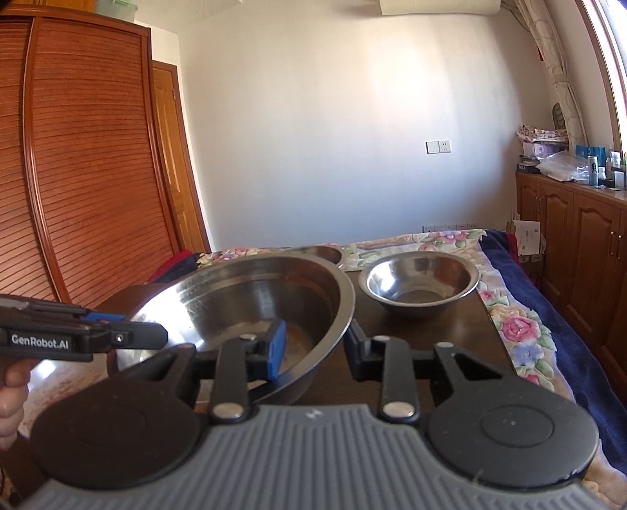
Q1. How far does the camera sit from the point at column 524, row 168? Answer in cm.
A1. 149.5 cm.

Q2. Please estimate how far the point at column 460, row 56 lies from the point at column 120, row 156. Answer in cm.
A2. 214.0 cm.

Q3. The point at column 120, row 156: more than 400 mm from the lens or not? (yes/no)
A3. Yes.

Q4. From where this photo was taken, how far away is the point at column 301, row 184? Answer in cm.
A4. 208.6 cm.

